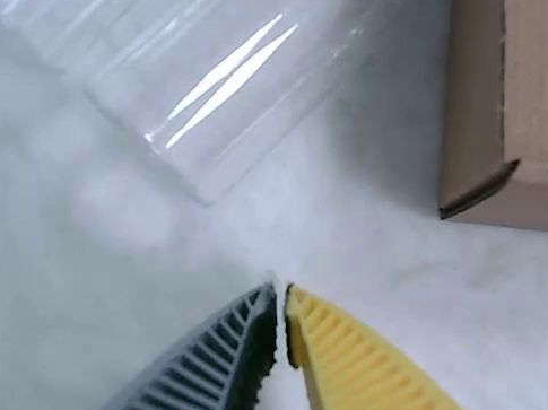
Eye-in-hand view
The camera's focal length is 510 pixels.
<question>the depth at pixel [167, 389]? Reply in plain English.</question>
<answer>The distance from the camera to pixel [167, 389] comes out to 9.4 centimetres.</answer>
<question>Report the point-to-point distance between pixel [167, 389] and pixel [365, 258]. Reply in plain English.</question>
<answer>The Euclidean distance from pixel [167, 389] to pixel [365, 258] measures 9.9 centimetres.</answer>
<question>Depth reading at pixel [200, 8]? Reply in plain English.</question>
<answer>The z-distance from the camera to pixel [200, 8] is 18.5 centimetres.</answer>
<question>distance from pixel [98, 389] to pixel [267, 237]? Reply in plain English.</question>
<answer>The segment joining pixel [98, 389] and pixel [267, 237] has a length of 7.6 centimetres.</answer>
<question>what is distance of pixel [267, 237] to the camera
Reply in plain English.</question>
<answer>Looking through the camera, pixel [267, 237] is about 18.0 centimetres away.</answer>
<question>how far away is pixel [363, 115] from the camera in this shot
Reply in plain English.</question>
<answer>Pixel [363, 115] has a depth from the camera of 18.2 centimetres.</answer>
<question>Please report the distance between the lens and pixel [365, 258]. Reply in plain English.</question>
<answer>Along the camera's viewing axis, pixel [365, 258] is 17.8 centimetres out.</answer>
